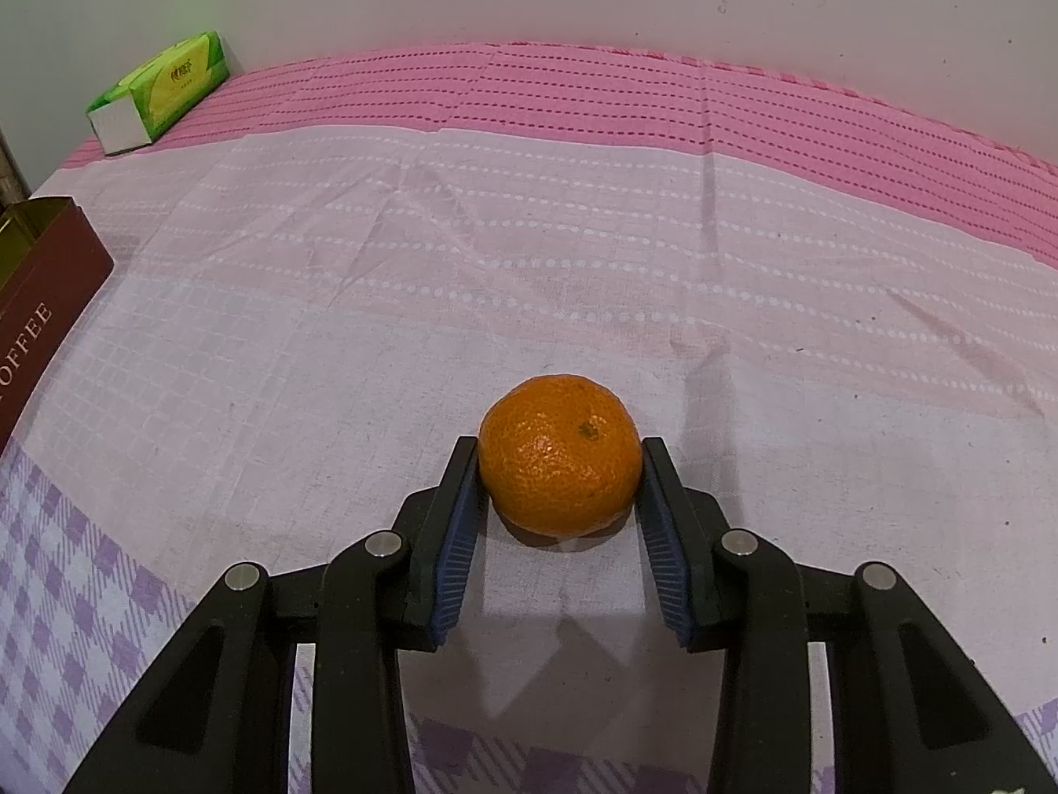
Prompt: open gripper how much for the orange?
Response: 38 millimeters

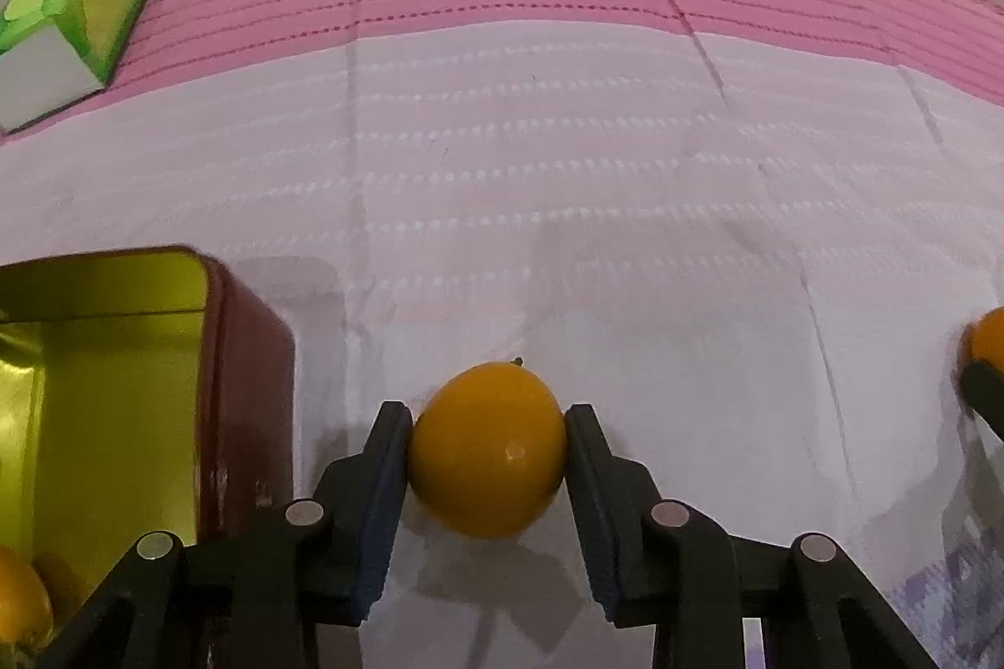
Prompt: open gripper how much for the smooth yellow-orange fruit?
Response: 37 millimeters

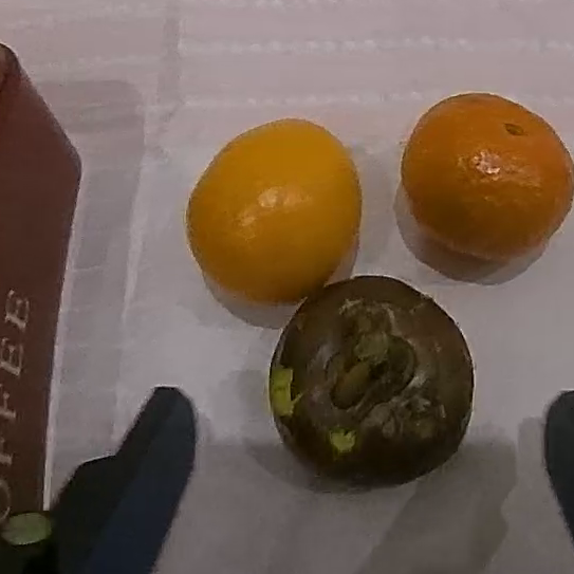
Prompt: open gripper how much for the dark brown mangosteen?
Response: 40 millimeters

